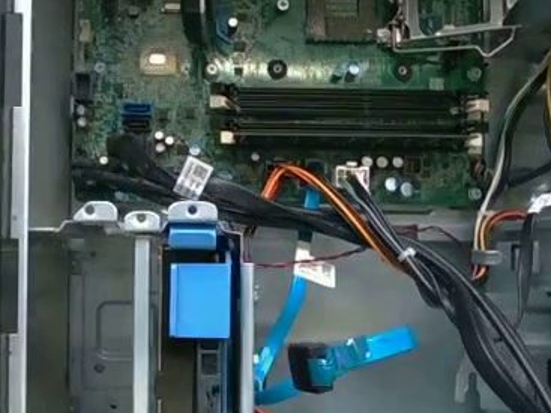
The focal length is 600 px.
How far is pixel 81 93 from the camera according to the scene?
0.339 meters

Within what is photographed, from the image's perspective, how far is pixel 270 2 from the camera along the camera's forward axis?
1.187ft

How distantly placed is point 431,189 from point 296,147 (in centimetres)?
8.5

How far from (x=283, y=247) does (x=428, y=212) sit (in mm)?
109

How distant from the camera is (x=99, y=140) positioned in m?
0.344

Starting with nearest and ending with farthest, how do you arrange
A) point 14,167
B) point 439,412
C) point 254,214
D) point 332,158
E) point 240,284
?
point 14,167
point 240,284
point 254,214
point 332,158
point 439,412

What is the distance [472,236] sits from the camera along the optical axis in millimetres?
370

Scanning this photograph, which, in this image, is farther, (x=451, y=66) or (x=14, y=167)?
(x=451, y=66)

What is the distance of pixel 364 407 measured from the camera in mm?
367

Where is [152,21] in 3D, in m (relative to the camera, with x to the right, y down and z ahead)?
(-0.073, -0.109, 0.353)

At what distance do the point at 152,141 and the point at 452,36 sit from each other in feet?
0.600

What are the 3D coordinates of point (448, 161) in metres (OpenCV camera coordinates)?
(0.102, -0.026, 0.365)

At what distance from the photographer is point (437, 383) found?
373 millimetres

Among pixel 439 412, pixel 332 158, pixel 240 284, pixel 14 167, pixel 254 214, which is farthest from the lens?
pixel 439 412

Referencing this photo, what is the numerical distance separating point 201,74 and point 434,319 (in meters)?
0.206

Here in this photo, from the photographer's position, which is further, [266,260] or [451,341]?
[451,341]

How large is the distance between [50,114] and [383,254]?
0.185 m

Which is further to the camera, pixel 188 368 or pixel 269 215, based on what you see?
pixel 269 215

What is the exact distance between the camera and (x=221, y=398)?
0.695 feet

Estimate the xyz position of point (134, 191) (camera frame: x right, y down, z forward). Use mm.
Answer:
(-70, -7, 293)

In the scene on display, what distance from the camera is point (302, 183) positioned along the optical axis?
1.057ft

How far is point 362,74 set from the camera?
36.4 cm
